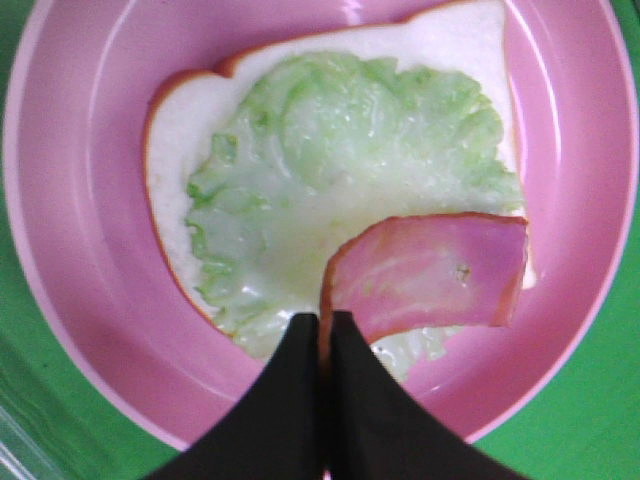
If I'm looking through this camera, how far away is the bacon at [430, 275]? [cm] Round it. Roughly 16 centimetres.
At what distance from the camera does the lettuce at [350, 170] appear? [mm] I'd estimate 161 millimetres.
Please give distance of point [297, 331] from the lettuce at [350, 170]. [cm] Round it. That's roughly 7 centimetres.
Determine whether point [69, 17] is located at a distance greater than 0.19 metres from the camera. no
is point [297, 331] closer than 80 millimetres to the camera no
